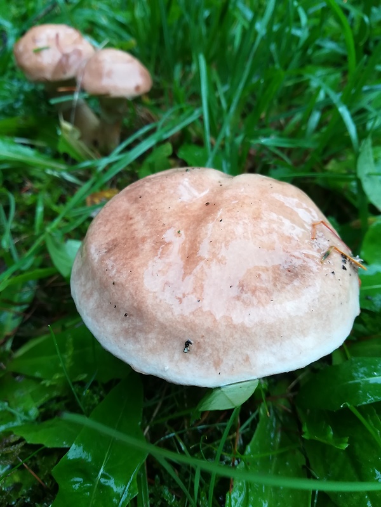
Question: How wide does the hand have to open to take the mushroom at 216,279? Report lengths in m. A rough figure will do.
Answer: 0.10 m.

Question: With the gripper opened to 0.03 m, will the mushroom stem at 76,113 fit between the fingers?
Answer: Yes.

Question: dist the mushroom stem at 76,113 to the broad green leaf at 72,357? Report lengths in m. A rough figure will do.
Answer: 0.18 m.

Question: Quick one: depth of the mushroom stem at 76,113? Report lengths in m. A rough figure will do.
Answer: 0.30 m.

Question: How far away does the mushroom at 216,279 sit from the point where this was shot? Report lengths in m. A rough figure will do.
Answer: 0.14 m.

